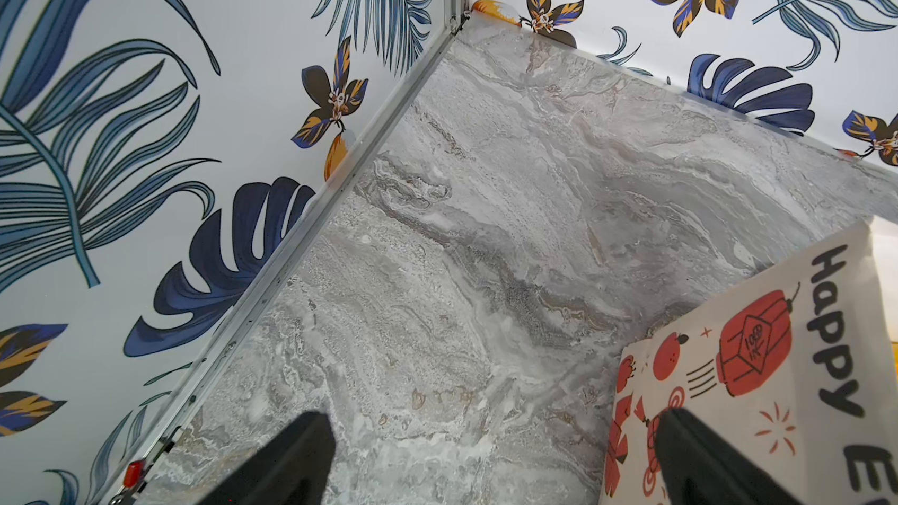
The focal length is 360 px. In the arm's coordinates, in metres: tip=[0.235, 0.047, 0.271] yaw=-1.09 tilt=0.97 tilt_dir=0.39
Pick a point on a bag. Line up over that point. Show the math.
Bag: pixel (776, 361)
Going straight down, the gripper lands at: (462, 433)
Offset right in the picture: about 0.139 m
Offset up in the picture: about 0.027 m
Picture right, in the arm's axes = (cos(yaw), sin(yaw)) = (cos(-1.09), sin(-1.09)) = (0.462, -0.887)
Picture up, in the arm's axes = (-sin(yaw), cos(yaw)) = (0.887, 0.462)
Move = offset right * picture right + offset up * picture up = 0.139 * (0.462, -0.887) + 0.027 * (0.887, 0.462) = (0.088, -0.111) m
Goal = tip + move = (0.235, 0.047) + (0.088, -0.111) = (0.323, -0.064) m
Distance to move = sqrt(0.088^2 + (-0.111)^2) = 0.142 m
Already lined up (within 0.02 m)? 0.142 >= 0.02, so no
